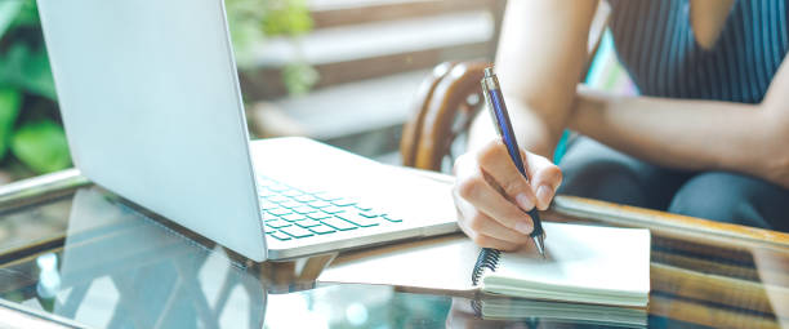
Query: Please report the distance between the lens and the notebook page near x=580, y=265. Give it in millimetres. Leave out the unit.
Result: 672
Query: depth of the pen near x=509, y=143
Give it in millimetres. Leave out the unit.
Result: 691
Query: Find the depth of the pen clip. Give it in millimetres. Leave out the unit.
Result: 684
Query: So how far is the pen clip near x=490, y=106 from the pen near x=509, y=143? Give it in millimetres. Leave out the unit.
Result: 30
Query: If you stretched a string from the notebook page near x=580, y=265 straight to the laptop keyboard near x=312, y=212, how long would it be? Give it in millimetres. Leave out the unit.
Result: 202
